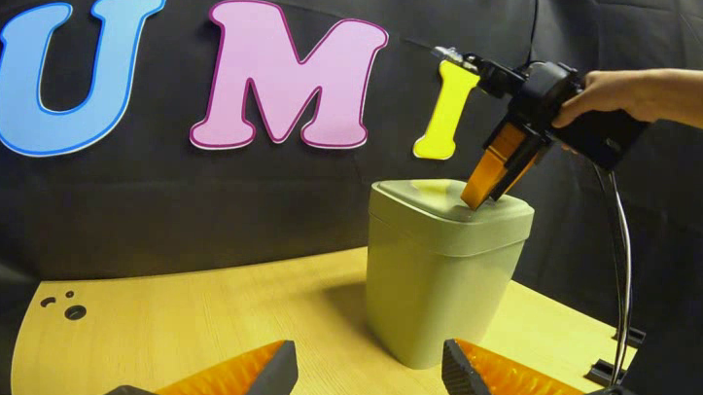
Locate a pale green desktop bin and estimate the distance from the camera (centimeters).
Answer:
(437,286), 36.8 centimeters

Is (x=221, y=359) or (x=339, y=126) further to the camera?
(x=339, y=126)

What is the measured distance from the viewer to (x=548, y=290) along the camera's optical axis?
37.80 inches

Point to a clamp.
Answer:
(635, 338)

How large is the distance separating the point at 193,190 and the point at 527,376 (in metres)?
0.57

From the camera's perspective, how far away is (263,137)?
540mm

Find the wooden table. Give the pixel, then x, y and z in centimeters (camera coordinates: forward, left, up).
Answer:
(181, 327), at (43.7, 29.8, -25.0)

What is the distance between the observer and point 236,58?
0.44 m

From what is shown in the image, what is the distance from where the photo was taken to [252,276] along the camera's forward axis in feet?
2.08

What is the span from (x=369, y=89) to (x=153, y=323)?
0.66 meters

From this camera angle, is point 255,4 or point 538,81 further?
point 255,4

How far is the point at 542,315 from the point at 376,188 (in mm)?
489

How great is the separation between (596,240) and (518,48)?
758 millimetres

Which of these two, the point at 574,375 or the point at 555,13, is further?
the point at 555,13

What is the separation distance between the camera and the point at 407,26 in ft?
1.88

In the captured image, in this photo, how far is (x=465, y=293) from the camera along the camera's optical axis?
38.2 centimetres

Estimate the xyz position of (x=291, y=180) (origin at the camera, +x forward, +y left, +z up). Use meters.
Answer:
(0.612, 0.121, 0.039)

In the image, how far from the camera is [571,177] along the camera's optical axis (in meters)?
0.87

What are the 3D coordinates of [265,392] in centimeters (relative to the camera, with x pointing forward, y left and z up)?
(9.4, 3.4, -8.4)

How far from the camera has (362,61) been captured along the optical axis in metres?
0.56
